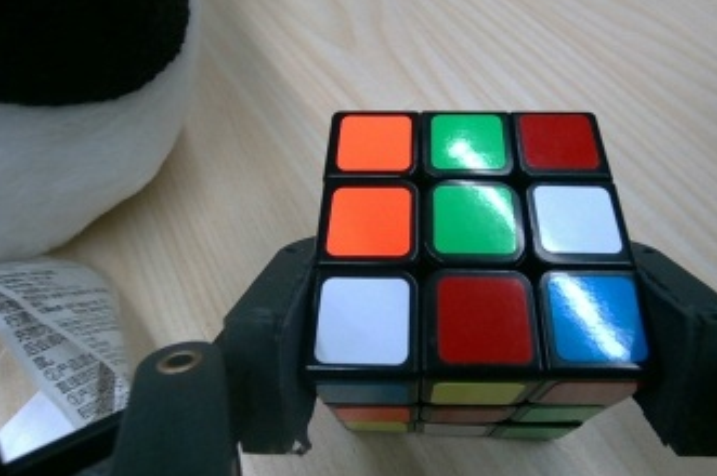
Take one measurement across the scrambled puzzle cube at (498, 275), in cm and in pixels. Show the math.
Physical size ≈ 4.8 cm
Edge pixels: (317, 275), (633, 275)
Size in the image = 633 - 317 = 316 px
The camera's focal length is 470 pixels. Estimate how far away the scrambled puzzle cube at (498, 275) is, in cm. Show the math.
Distance = focal length * physical size / size in the image = 470 * 4.8 / 316 = 7.1 cm
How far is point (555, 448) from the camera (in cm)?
11.9
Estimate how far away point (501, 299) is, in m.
0.07
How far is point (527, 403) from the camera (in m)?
0.08
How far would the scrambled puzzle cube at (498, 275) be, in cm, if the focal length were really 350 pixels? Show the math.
Distance = focal length * physical size / size in the image = 350 * 4.8 / 316 = 5.3 cm
